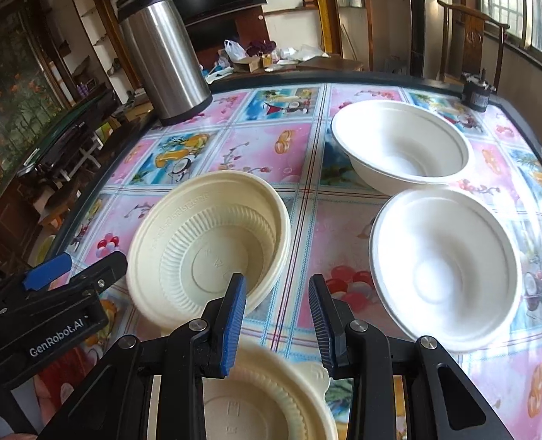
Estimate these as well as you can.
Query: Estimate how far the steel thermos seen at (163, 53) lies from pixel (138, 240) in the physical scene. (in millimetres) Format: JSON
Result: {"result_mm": 358}
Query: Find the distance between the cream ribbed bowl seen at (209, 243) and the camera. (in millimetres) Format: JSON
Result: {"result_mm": 229}
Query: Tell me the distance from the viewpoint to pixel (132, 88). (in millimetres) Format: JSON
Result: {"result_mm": 2225}
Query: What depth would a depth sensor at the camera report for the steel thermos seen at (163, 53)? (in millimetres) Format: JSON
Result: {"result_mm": 326}
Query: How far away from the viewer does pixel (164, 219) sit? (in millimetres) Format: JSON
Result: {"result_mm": 214}
